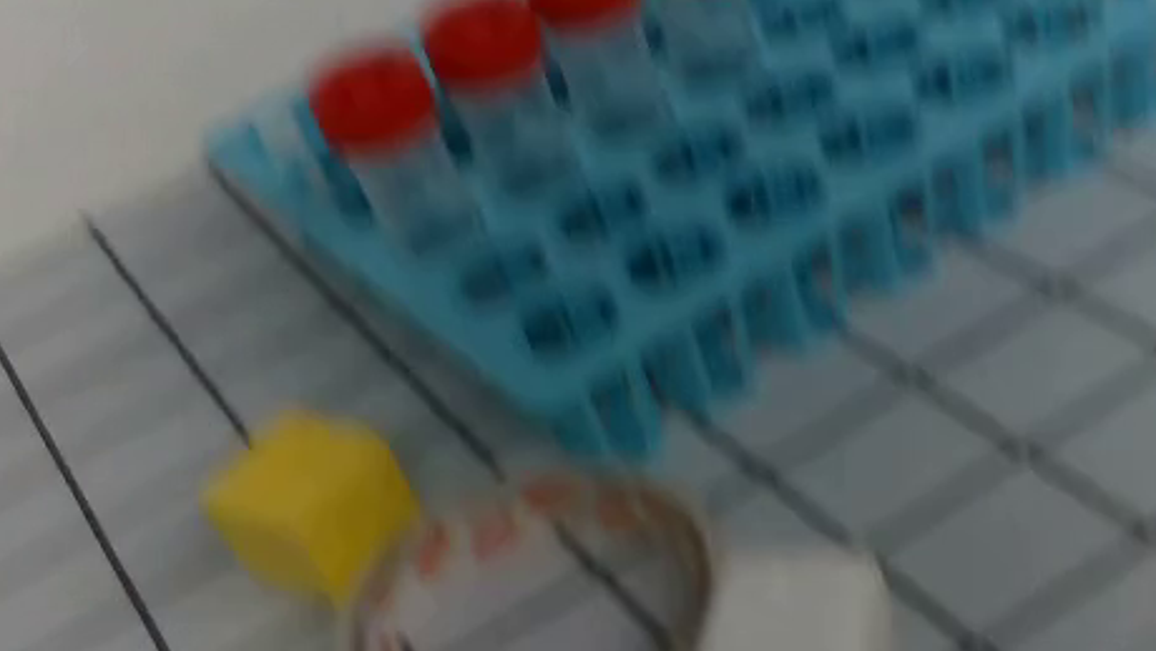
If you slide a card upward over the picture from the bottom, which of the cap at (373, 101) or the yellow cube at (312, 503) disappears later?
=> The cap
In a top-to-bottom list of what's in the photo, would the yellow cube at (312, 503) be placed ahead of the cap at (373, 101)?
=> No
